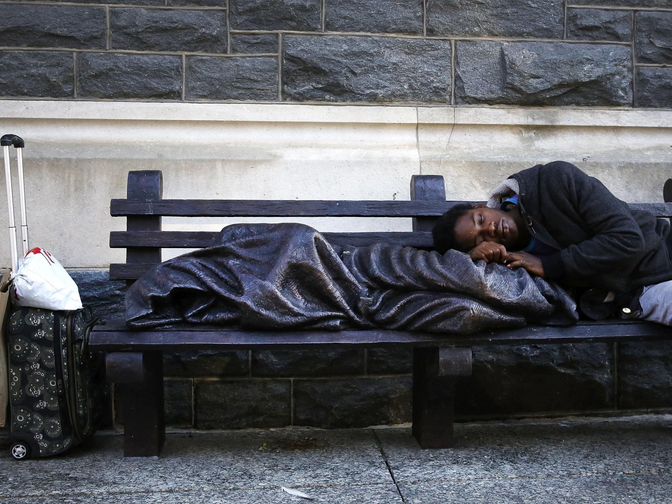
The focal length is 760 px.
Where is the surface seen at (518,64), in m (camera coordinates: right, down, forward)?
(0.98, -1.01, 4.01)

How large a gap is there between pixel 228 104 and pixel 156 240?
93cm

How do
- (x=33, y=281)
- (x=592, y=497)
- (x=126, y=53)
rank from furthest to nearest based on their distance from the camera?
(x=126, y=53) → (x=33, y=281) → (x=592, y=497)

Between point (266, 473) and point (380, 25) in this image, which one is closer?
point (266, 473)

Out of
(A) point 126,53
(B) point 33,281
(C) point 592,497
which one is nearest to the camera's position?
(C) point 592,497

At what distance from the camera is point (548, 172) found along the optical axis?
129 inches

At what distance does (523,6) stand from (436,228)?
1.49 meters

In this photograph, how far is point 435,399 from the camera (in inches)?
124

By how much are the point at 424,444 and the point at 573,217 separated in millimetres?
1156

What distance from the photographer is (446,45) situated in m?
4.01

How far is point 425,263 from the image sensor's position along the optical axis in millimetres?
3034

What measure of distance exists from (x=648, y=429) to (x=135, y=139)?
2.89m

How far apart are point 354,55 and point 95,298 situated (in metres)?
1.82

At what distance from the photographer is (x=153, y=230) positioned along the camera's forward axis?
11.3ft

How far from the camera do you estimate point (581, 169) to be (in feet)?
13.5

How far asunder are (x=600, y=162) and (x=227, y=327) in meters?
2.28

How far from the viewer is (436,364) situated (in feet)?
10.0

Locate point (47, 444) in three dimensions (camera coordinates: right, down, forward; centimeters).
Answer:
(-118, 79, 315)

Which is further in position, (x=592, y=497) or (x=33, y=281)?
(x=33, y=281)

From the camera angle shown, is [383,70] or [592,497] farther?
[383,70]

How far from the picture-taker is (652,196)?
4.09 m

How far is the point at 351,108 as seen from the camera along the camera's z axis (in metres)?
3.98

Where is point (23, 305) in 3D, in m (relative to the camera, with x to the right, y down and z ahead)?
(-1.28, 0.22, 3.15)
